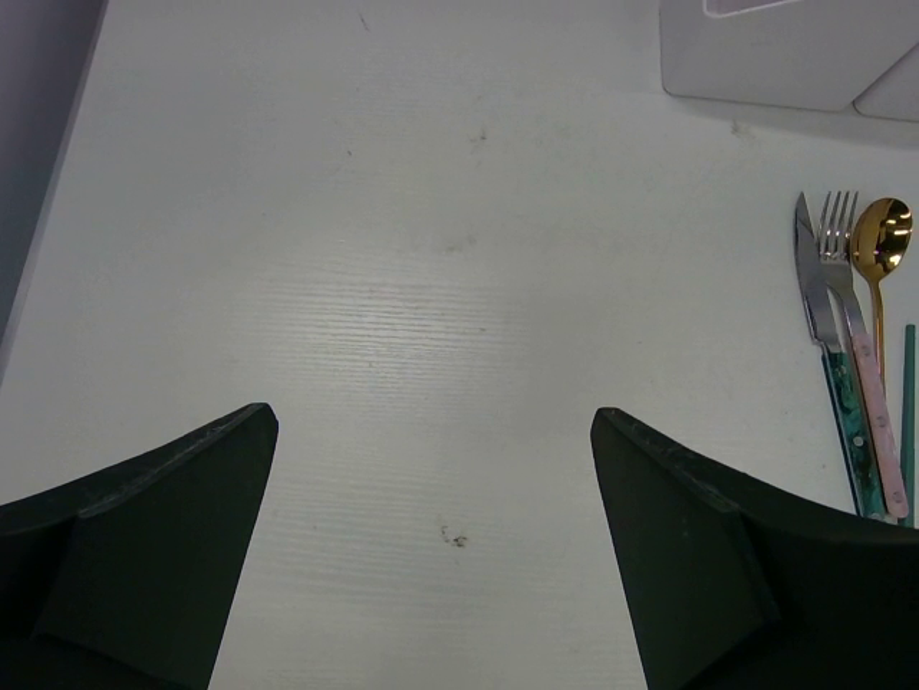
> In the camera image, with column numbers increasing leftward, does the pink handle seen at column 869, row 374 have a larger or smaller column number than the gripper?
Smaller
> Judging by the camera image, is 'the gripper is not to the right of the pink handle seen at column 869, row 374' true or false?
True
